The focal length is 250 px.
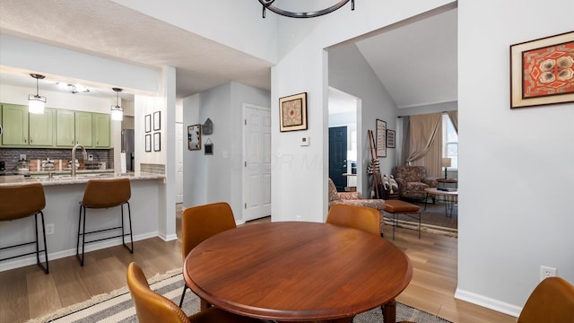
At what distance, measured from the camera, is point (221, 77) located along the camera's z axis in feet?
12.8

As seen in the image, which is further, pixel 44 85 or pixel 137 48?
pixel 44 85

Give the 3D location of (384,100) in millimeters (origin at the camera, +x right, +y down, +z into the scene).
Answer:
(2366, -1472, 6059)

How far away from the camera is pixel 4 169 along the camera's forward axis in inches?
187

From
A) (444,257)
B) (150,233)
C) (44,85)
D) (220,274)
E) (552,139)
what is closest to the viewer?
(220,274)

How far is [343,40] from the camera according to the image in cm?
262

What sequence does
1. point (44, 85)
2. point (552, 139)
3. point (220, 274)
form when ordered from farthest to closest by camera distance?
point (44, 85)
point (552, 139)
point (220, 274)

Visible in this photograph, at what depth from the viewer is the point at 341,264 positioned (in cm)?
104

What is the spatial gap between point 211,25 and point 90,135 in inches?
179

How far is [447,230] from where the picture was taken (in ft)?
12.2

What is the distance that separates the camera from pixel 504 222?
1763 millimetres

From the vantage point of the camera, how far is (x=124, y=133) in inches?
225

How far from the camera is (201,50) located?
2877 millimetres

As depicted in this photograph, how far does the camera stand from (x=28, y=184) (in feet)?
7.46

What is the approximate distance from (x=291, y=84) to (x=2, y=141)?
17.7 feet

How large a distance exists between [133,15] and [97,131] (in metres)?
4.46

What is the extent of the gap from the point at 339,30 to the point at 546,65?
171 centimetres

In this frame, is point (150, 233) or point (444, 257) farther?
point (150, 233)

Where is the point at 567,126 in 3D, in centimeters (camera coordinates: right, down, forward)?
(174, -21, 155)

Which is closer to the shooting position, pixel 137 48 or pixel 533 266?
pixel 533 266

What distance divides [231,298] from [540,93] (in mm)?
2177

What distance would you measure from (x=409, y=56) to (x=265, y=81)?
3.00 metres

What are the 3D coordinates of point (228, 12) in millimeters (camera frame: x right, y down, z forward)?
(-656, -1667, 2781)
